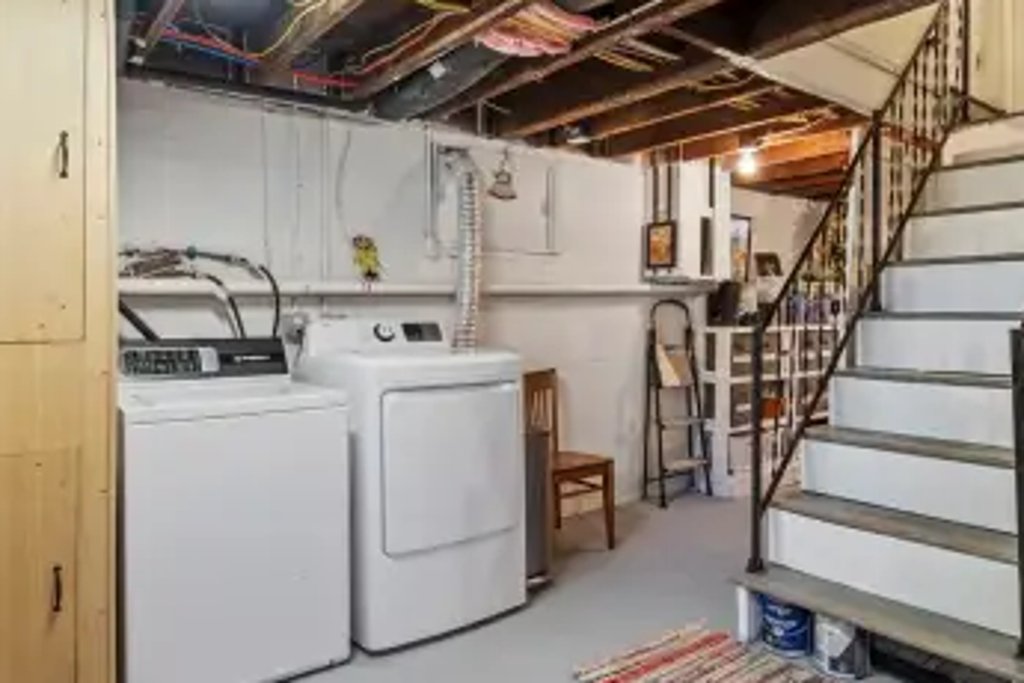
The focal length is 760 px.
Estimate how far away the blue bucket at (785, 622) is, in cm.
299.0
